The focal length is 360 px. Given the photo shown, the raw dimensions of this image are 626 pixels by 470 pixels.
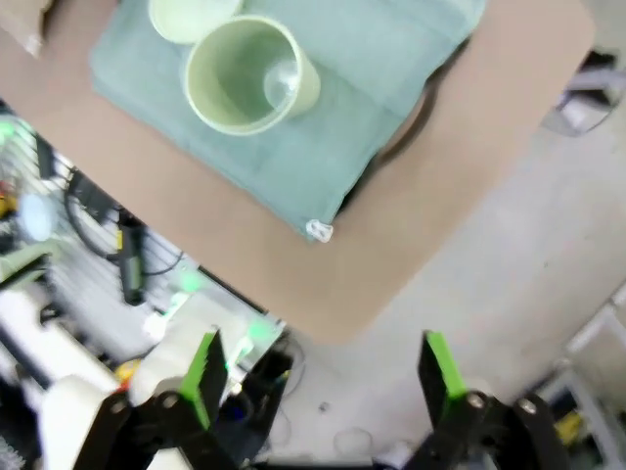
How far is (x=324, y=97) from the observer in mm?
367

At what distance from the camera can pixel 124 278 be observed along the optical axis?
0.640 metres

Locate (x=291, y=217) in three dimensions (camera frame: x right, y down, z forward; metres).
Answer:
(-0.030, -0.030, 0.420)

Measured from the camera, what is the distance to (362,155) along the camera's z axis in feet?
1.246

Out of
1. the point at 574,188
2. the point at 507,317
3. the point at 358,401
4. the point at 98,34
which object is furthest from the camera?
the point at 358,401

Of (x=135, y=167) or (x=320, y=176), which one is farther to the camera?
(x=135, y=167)

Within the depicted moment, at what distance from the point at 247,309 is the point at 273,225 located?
0.273 meters

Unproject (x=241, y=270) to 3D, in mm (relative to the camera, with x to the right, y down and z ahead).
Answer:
(-103, 37, 473)

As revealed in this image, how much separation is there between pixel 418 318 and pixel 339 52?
1283 mm

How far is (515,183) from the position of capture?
3.864 ft

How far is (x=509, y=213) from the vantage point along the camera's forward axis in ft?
4.008

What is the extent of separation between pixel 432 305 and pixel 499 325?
0.335 m

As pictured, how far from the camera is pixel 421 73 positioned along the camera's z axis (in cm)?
33.5

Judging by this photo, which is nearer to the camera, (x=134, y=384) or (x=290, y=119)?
(x=290, y=119)

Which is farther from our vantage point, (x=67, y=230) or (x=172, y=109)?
(x=67, y=230)

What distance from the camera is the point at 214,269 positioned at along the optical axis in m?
0.479

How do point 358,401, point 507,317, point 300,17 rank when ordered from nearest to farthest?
point 300,17 < point 507,317 < point 358,401

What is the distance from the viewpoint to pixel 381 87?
1.146 ft

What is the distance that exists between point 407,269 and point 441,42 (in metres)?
0.270

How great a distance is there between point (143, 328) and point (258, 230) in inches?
19.44

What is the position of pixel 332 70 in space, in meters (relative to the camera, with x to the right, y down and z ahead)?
(0.016, -0.185, 0.352)

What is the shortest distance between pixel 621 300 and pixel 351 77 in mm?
1696

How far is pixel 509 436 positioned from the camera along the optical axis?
3.33 inches
